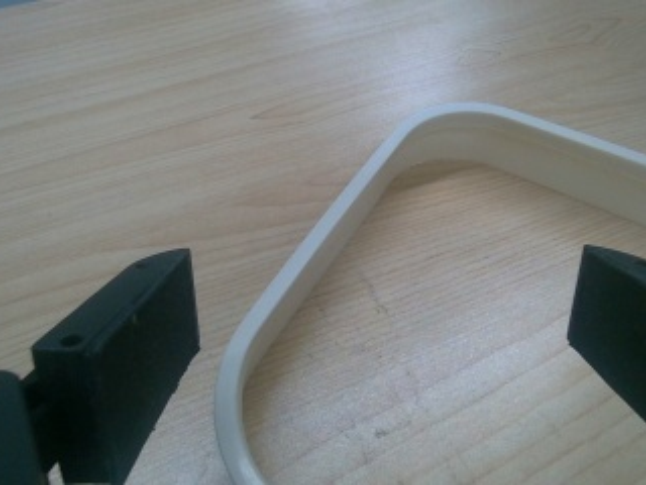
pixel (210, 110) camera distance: 235 millimetres
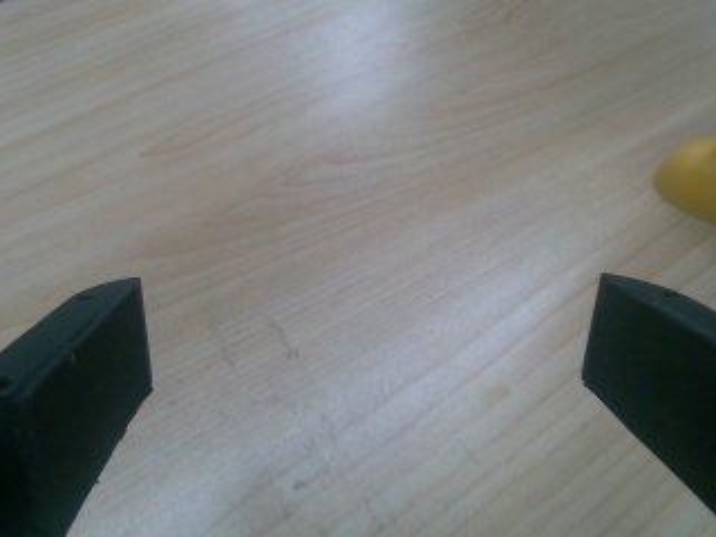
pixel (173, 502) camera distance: 149 millimetres
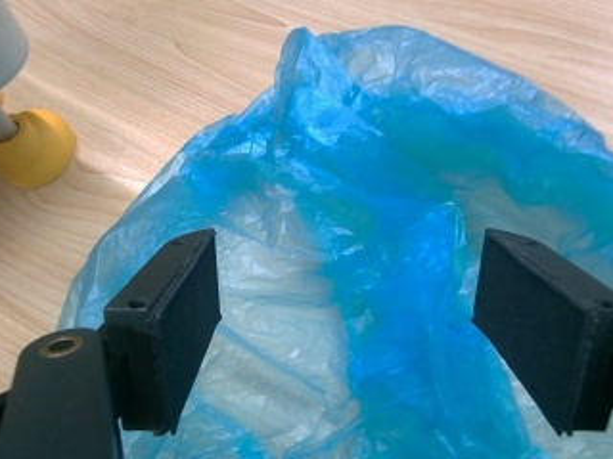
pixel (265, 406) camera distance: 170 millimetres
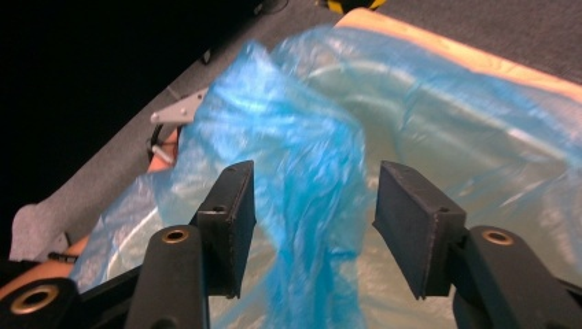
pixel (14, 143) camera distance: 1118 millimetres
